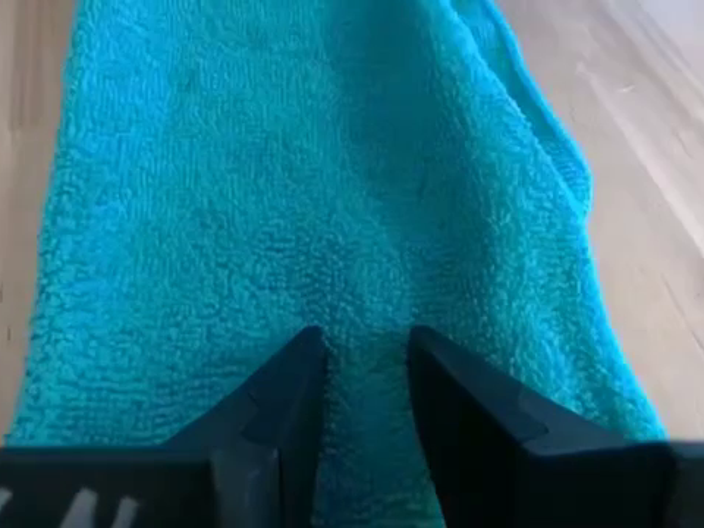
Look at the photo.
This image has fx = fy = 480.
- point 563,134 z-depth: 15.1 cm
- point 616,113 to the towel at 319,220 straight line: 11.4 cm
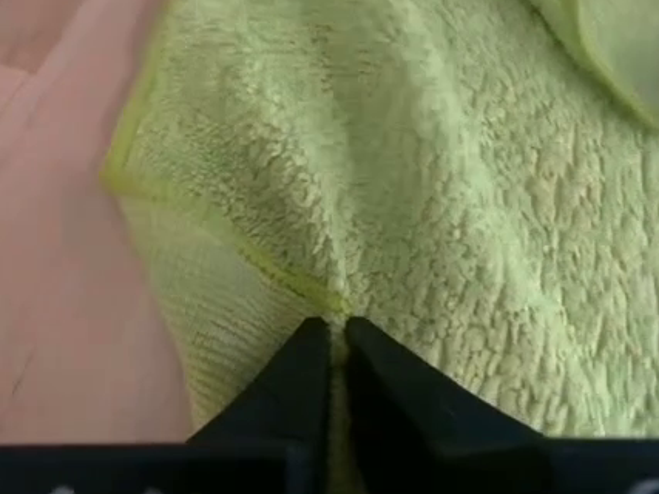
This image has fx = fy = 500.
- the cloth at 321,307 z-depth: 10.9 cm
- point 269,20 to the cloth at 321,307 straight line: 8.1 cm
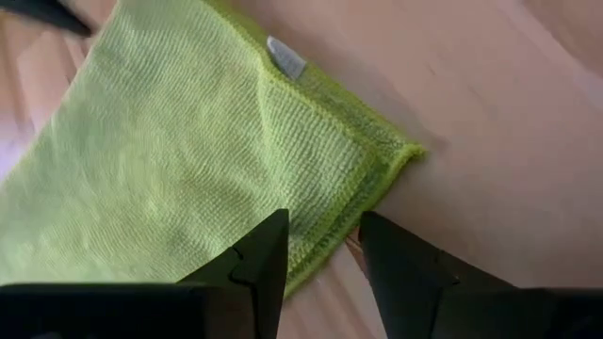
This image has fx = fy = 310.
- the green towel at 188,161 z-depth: 13.2 cm
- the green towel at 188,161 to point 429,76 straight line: 10.0 cm
